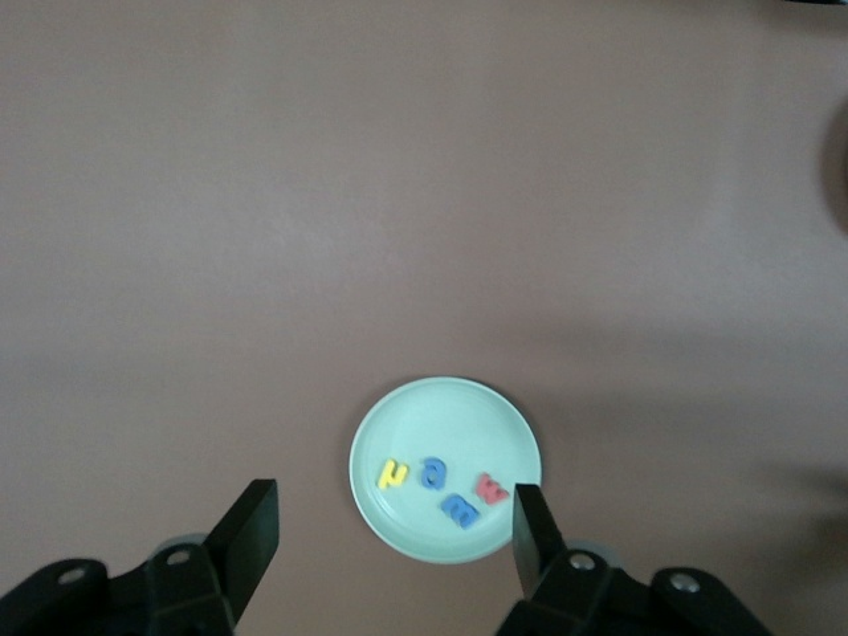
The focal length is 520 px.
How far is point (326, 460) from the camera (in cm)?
56.5
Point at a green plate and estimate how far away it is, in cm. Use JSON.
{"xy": [437, 418], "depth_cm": 55.3}
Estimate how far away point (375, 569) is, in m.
0.575
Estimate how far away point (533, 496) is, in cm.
14.3
